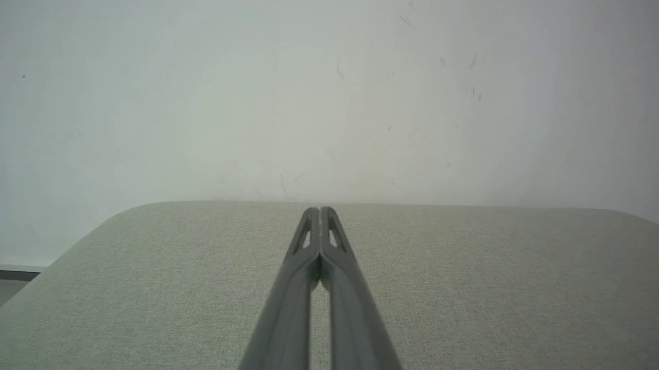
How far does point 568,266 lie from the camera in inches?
12.56

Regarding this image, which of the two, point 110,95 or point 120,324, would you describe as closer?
point 120,324

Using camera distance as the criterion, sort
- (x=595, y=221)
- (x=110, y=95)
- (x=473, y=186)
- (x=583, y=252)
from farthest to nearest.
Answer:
(x=473, y=186), (x=110, y=95), (x=595, y=221), (x=583, y=252)

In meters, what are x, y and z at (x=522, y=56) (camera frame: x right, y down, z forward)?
(0.380, -0.238, 0.478)

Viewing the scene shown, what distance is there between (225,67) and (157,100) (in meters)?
0.155

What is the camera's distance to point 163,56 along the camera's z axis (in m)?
0.456

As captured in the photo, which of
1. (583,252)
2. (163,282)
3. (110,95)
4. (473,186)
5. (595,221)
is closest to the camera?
(163,282)

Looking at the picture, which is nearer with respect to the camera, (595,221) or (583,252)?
(583,252)

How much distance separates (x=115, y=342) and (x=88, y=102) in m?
0.492

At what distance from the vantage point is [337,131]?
53.1cm

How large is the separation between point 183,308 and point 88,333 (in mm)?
87

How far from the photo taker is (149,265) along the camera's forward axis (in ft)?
0.996

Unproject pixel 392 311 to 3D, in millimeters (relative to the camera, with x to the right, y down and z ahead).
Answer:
(64, 132, 248)

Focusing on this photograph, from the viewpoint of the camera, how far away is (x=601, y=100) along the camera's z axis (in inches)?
20.41

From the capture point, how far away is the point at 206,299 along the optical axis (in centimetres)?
25.7

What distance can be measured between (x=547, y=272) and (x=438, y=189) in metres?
0.305

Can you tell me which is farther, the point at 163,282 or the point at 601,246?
the point at 601,246

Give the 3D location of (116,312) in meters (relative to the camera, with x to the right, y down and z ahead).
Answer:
(-0.212, 0.135, 0.246)

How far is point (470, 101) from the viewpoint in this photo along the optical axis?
0.512 m

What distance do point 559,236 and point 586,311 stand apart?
6.13 inches

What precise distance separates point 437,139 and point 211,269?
488 millimetres

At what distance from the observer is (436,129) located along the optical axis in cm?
53.6

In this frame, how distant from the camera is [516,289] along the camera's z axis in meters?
0.283
